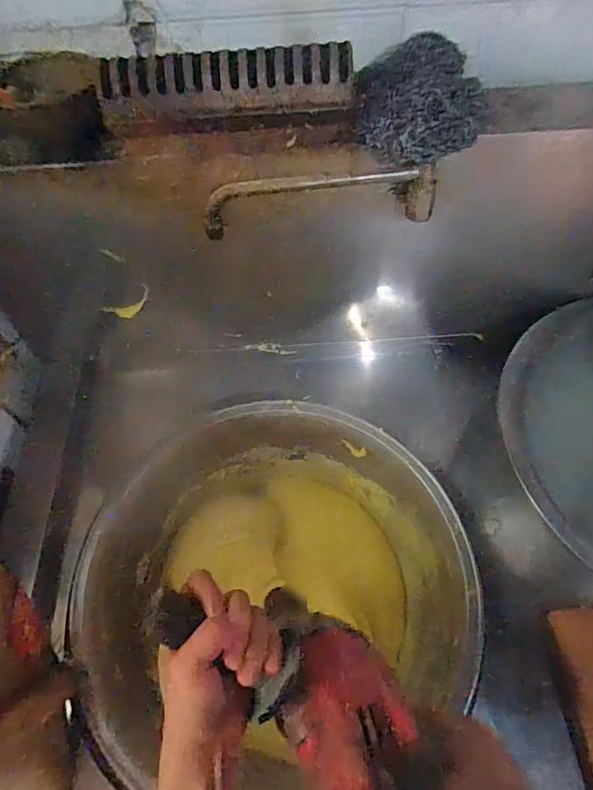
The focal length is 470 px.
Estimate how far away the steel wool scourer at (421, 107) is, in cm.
47.9
